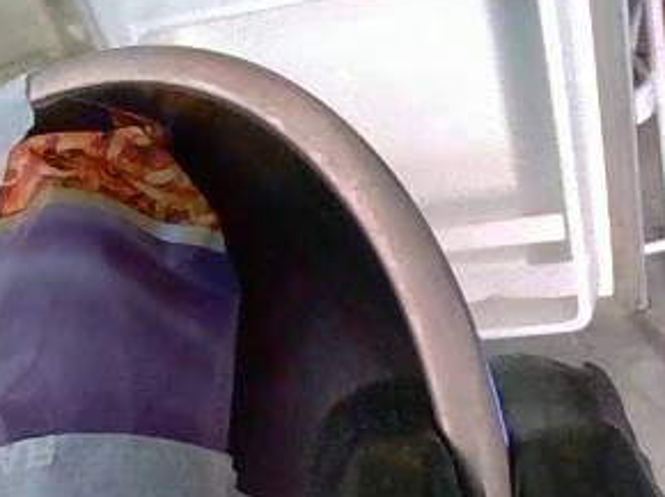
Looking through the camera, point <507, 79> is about 0.772 metres away.
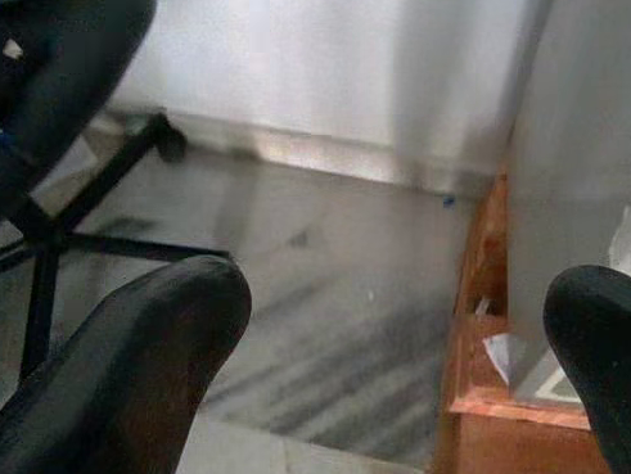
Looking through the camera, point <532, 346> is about 0.464 metres away.
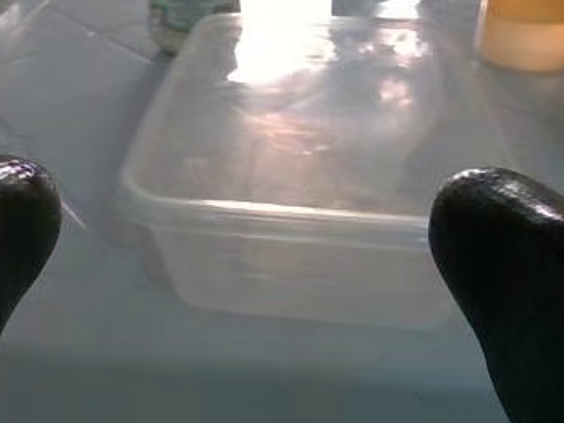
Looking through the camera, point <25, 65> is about 0.390 metres away.
